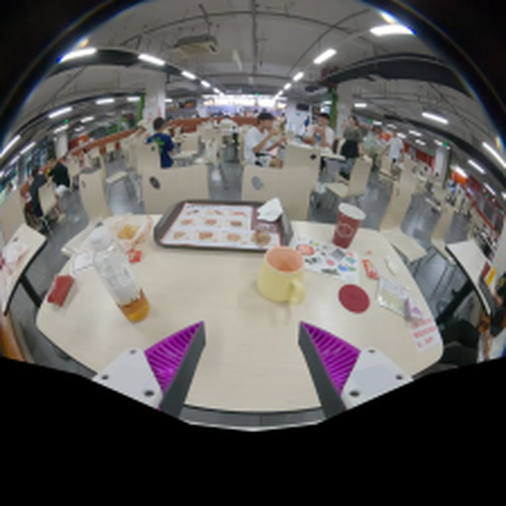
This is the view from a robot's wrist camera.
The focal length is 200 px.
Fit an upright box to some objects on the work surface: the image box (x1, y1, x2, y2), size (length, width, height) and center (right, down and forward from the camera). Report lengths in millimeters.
yellow mug: [258, 246, 305, 305]; [102, 101, 89]; [67, 51, 424] mm

